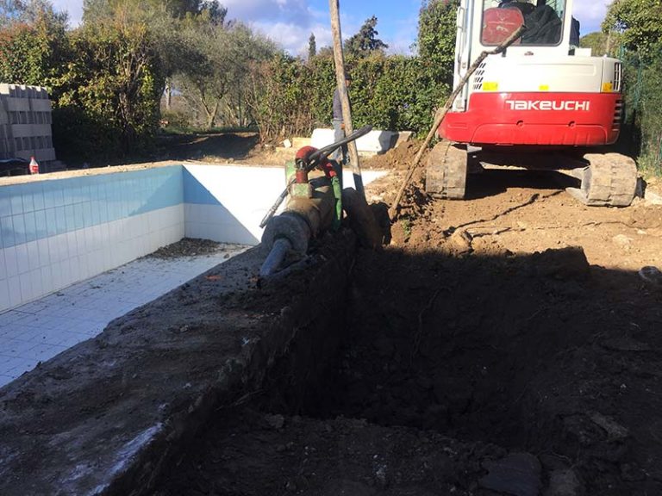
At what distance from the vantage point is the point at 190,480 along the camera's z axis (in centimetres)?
197

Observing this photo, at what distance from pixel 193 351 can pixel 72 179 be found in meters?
5.38

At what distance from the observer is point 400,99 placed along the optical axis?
1341 cm

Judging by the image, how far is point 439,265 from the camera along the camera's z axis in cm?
452

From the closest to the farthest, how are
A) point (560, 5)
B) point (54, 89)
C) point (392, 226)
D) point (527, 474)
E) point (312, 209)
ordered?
point (527, 474) → point (312, 209) → point (392, 226) → point (560, 5) → point (54, 89)

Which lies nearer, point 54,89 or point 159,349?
point 159,349

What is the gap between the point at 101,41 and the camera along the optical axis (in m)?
13.2

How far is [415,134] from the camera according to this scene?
43.9 feet

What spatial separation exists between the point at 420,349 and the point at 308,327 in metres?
1.05

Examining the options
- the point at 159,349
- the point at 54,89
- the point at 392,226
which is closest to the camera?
the point at 159,349

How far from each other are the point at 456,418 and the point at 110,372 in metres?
2.24

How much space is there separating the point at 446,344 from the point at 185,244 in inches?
252

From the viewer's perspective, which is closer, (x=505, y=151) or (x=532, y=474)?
(x=532, y=474)

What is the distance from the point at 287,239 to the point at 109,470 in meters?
2.32

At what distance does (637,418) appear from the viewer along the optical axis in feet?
7.84

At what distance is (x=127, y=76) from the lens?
13.5 m

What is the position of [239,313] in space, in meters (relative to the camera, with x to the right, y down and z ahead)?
(-0.52, 0.37, 3.16)

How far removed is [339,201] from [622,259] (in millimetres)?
2410

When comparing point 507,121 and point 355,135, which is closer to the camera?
point 355,135

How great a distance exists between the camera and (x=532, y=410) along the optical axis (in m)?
2.92

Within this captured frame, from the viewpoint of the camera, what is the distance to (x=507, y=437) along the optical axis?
3133 mm

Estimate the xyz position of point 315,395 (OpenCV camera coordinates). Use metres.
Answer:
(-0.10, 1.01, 3.80)

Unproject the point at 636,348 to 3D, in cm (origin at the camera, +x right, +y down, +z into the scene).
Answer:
(163, 54, 298)
